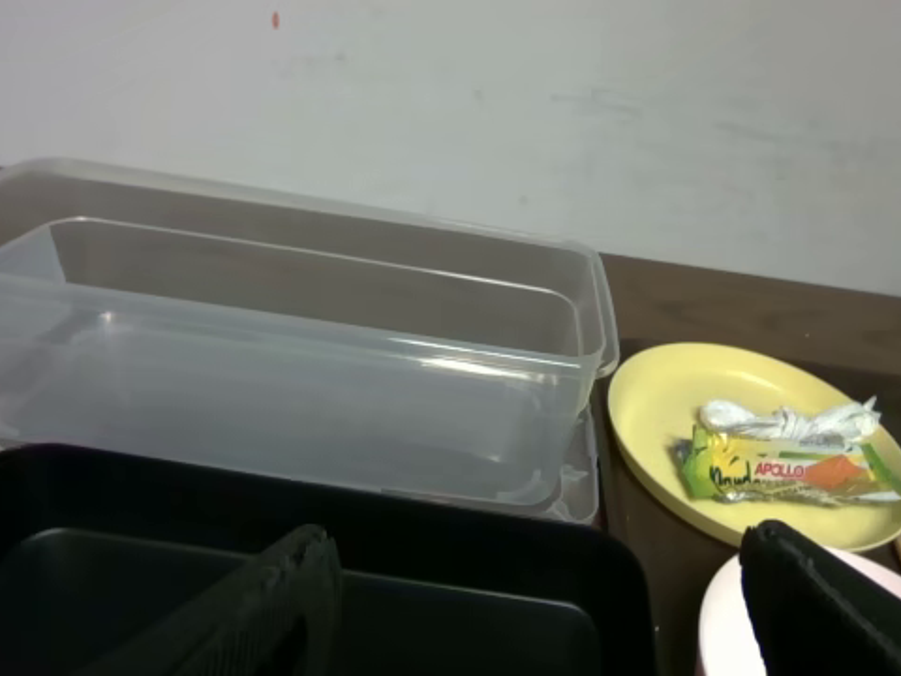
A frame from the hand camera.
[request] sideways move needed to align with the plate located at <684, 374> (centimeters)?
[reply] right 10.4 centimeters
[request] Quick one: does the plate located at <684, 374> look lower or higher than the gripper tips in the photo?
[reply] higher
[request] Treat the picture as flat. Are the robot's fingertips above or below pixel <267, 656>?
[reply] above
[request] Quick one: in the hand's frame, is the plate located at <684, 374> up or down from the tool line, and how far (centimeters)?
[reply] down 13.9 centimeters
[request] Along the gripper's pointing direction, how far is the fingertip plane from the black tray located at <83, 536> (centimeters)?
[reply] ~12.3 centimeters
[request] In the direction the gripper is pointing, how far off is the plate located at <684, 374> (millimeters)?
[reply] ~304 millimeters
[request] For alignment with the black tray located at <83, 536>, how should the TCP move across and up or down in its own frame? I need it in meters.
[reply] left 0.192 meters, down 0.116 meters
